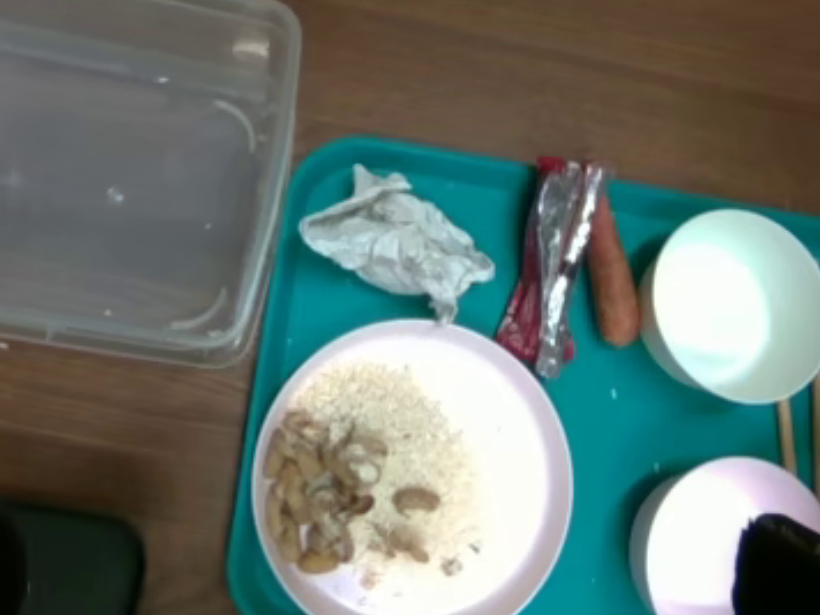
From the hand's current position, the teal tray at (x=648, y=427) is to the right.
The forward distance from the fingertips along the gripper's axis to the teal tray at (x=648, y=427) is 31.5 centimetres.
